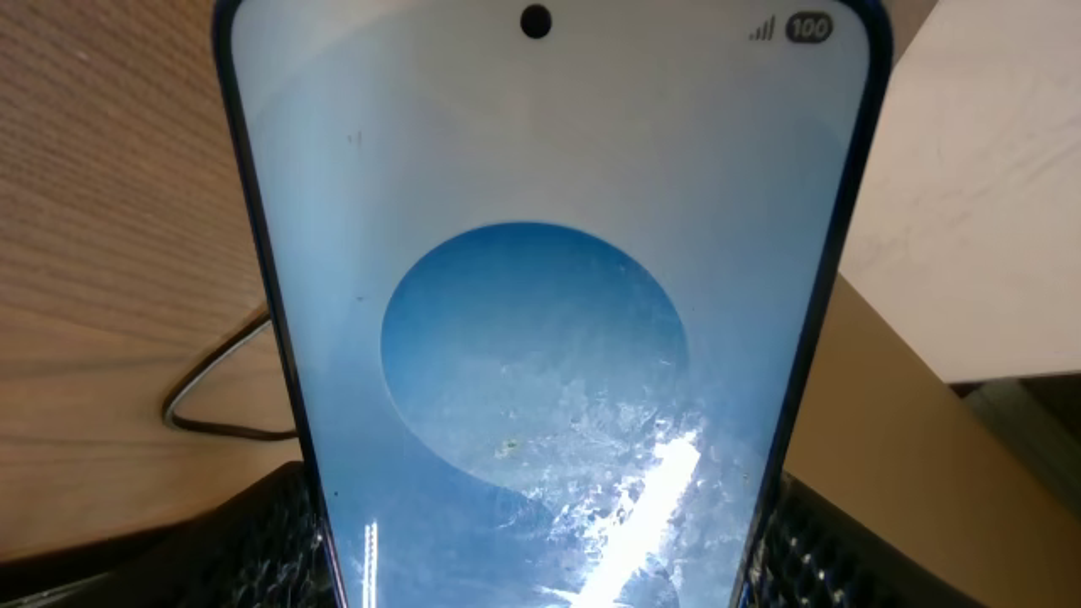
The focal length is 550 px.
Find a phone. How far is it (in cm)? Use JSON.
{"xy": [549, 176], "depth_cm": 6.3}
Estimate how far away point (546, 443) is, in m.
0.08
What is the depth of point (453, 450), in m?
0.08
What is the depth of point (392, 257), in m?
0.07
